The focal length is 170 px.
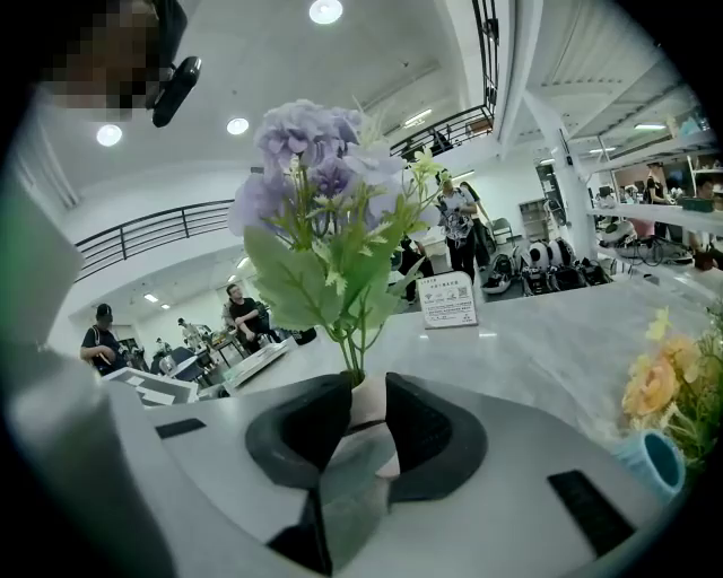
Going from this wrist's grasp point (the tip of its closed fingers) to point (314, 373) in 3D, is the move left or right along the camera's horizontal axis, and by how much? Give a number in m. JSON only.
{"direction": "left", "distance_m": 0.116}

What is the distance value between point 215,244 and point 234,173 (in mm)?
2347

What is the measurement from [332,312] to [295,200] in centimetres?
6.9

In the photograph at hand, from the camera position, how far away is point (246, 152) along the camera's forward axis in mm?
3479

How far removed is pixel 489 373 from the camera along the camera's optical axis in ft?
0.67

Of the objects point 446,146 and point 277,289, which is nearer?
point 277,289

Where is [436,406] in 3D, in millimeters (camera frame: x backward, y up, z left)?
(-59, -47, -29)

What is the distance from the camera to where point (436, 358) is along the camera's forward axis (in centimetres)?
28.3

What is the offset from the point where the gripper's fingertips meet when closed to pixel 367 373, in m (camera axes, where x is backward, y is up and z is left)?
(-0.210, -0.106, -0.010)

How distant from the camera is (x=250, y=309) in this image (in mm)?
2375

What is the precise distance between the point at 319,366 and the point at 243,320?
8.185 ft

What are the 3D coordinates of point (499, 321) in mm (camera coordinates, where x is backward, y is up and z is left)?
(-298, -60, -277)

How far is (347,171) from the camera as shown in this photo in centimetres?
8.5

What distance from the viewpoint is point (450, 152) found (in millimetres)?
3344

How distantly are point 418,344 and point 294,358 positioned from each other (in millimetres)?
373

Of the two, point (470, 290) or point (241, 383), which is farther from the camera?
point (241, 383)

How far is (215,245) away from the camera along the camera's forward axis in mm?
3238

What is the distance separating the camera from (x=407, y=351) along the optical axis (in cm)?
33.8

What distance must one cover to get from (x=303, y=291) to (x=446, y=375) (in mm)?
252

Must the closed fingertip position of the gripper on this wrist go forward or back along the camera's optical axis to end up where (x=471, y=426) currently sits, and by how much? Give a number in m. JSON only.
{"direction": "back", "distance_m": 0.061}

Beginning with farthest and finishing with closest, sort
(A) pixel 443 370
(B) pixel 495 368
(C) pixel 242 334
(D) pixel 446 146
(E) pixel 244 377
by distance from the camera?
(D) pixel 446 146, (C) pixel 242 334, (E) pixel 244 377, (A) pixel 443 370, (B) pixel 495 368

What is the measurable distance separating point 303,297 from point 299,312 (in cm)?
1.1

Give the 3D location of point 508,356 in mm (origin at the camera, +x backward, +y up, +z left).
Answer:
(-212, -100, -223)

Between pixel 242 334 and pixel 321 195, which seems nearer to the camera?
pixel 321 195

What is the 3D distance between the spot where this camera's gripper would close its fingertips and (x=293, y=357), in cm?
47.4

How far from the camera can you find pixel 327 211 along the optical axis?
0.09m

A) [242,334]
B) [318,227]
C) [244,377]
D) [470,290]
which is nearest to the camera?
[318,227]
